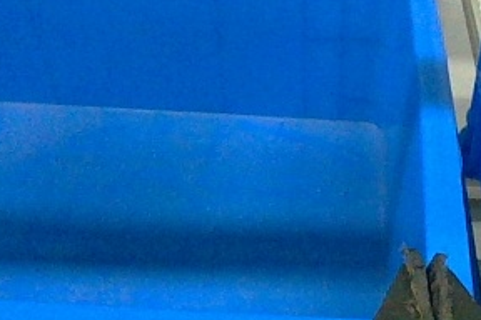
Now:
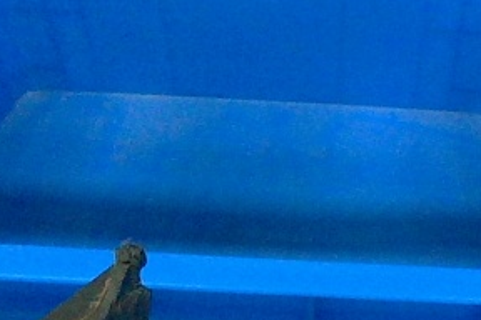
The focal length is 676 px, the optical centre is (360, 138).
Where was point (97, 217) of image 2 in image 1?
out of view
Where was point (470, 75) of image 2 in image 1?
[358, 84]
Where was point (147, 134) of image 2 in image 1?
[19, 144]
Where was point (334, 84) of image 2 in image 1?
[218, 92]
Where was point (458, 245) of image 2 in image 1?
[323, 265]
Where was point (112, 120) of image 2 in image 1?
out of view
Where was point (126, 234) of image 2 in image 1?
out of view
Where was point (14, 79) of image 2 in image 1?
out of view
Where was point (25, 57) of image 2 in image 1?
out of view
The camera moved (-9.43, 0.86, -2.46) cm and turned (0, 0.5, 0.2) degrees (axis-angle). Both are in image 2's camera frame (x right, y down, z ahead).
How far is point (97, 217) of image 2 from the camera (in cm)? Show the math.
Same point in image 1: out of view, so can't triangulate
Depth by eye ≈ 46.5 cm
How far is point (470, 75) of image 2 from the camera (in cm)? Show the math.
Same point in image 1: (358, 84)
Lens distortion: small
With the camera's turn undone = (358, 84) rotated by (0, -0.5, -0.2) degrees = (352, 84)
Disparity in x = 352 − 470 = -118 px
Pixels from centre = 352 − 360 = -8 px
Depth = (focal length × move right − pixels from centre × move ahead) ÷ disparity = (676 × (-9.43) − (-8) × (-2.46)) ÷ (-118) = (-6374.68 − 19.68) ÷ (-118) = -6394.36 ÷ (-118) = 54.2 cm
